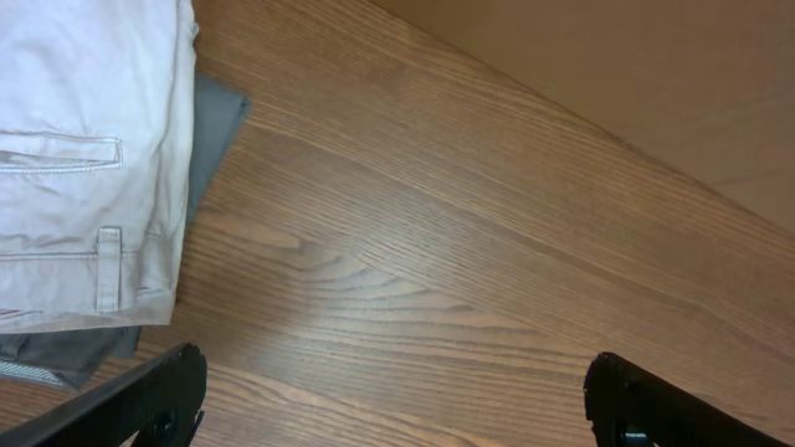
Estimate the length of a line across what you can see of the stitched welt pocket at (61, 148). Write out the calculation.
Actual size ≈ 2.4 cm
Edge pixels: (61, 135), (61, 171)
Size in the image = 171 - 135 = 36 px
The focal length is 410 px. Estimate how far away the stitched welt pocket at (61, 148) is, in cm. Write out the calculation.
Depth = focal length × actual size / size in the image = 410 × 2.4 / 36 = 27.3 cm
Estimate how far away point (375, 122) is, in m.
0.40
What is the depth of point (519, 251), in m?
0.44
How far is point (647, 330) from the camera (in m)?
0.48
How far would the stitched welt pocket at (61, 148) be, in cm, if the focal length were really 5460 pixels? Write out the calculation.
Depth = focal length × actual size / size in the image = 5460 × 2.4 / 36 = 364.0 cm
